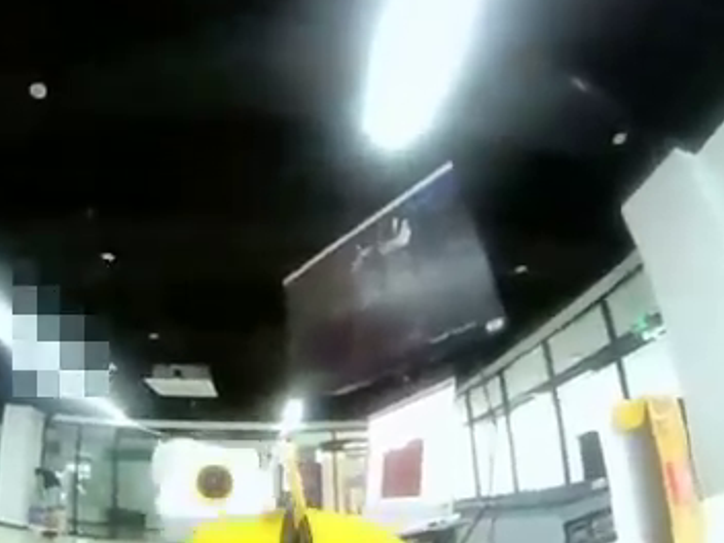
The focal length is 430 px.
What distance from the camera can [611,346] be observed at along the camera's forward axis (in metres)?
3.638

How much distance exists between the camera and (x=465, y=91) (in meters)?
2.210

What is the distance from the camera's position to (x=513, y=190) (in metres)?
2.857

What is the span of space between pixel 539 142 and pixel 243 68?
1.811 metres

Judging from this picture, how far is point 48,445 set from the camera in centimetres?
409.1

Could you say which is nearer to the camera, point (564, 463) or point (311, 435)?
point (564, 463)

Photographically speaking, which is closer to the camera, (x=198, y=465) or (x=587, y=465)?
(x=198, y=465)

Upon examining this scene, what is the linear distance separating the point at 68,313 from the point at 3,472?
2.684 metres

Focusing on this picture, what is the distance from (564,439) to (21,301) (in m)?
5.589

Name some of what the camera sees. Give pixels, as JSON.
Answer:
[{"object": "coffee pouch", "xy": [659, 498]}]

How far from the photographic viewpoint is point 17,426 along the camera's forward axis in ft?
13.109

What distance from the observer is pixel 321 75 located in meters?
2.032

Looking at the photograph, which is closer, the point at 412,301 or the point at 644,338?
the point at 412,301

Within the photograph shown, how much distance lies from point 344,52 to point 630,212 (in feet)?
7.512

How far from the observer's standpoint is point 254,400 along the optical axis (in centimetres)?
518.0

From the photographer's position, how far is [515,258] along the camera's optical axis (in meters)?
3.469

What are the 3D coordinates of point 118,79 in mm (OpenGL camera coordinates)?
(-1184, 1014, -1797)

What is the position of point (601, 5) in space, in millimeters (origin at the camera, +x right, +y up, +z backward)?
(1313, 1408, -1714)
